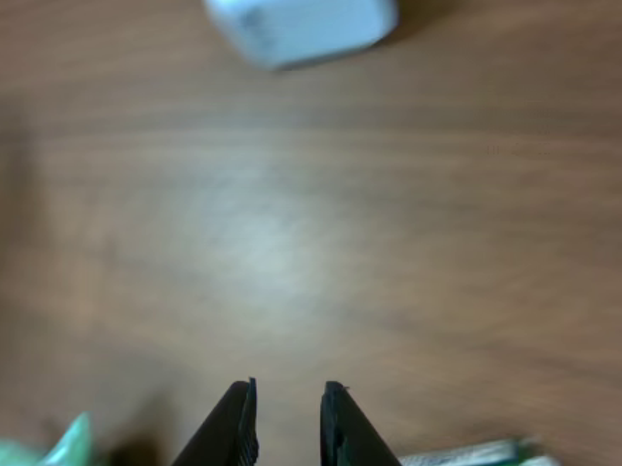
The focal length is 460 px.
Question: the camera and point (359,274) more than 0.18 m apart?
Answer: yes

Question: Find the depth of point (50,131). In metres, please.
Answer: 0.385

Question: Estimate the camera's range to point (595,330). In metres, please.
Answer: 0.190

Question: Tell me if point (251,363) is nearer to the camera than 0.1 m.
Answer: no

Question: Between point (352,36) and point (594,384), what's closest to the camera?
Answer: point (594,384)

Question: Where along the depth axis is point (577,75), counting from the camera, in metres?
Answer: 0.211

Question: Distance, point (50,131) to point (595,330), in metres?
Answer: 0.413

